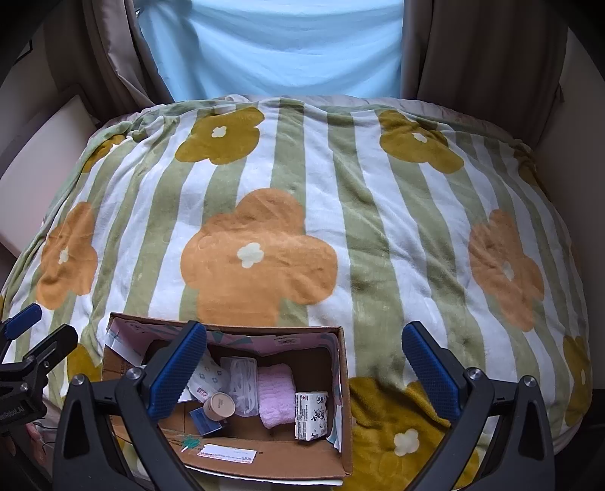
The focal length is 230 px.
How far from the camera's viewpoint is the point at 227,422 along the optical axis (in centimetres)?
19.8

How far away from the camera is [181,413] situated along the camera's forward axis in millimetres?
195

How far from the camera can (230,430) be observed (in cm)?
19.5

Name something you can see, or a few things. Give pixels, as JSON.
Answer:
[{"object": "light blue sheet", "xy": [280, 45]}, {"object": "tissue pack", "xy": [311, 414]}, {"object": "pink cloth", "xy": [276, 393]}, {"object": "open cardboard box", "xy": [342, 408]}, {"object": "flowered blanket", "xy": [378, 234]}, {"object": "small tan jar", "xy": [219, 405]}]
